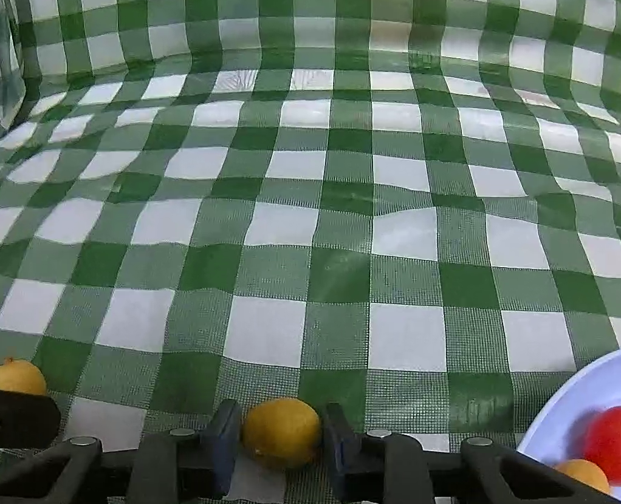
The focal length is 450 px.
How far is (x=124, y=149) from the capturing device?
11.02 inches

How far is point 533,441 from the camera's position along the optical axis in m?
0.127

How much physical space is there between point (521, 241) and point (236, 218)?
149 millimetres

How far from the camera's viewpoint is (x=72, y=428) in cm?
15.2

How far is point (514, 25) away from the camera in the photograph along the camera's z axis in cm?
32.2

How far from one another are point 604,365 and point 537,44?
30.2cm

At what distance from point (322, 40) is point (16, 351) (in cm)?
31.6

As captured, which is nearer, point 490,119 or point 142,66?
point 490,119

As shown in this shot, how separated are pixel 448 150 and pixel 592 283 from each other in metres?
0.124

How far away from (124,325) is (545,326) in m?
0.190

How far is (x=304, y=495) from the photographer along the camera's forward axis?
143mm

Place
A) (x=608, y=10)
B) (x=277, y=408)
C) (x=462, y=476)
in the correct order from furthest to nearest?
(x=608, y=10) > (x=277, y=408) > (x=462, y=476)

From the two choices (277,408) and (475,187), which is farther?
(475,187)

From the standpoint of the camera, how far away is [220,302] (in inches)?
7.75

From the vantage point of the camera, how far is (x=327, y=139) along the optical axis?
0.282 metres

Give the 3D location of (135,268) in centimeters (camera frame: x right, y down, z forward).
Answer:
(-8.4, 0.7, 20.8)

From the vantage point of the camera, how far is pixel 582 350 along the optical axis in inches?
6.86

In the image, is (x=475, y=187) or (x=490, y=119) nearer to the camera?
(x=475, y=187)

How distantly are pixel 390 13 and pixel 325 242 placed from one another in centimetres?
23.0

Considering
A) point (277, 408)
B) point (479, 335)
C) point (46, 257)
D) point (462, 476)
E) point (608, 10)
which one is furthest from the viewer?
point (608, 10)

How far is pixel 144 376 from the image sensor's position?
17.2cm

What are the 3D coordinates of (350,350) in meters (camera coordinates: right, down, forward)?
(0.017, 0.040, 0.183)

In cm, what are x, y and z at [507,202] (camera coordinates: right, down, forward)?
(11.3, -3.0, 24.2)
